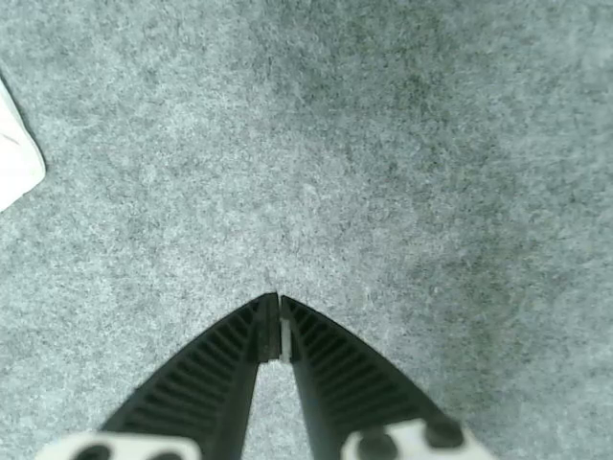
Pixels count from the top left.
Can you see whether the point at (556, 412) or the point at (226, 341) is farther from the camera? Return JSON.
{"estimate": "point at (556, 412)"}

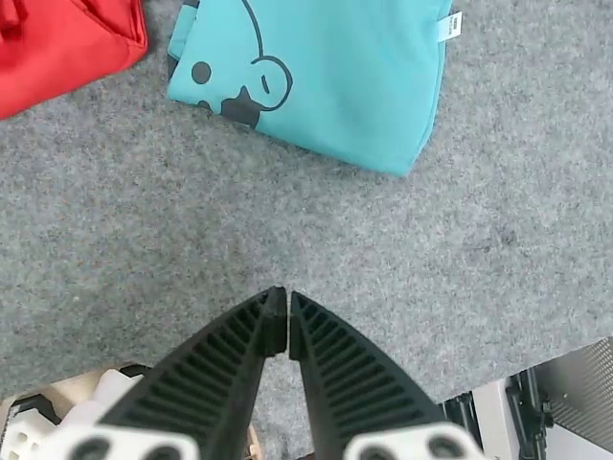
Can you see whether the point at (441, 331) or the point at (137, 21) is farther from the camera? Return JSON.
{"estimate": "point at (441, 331)"}

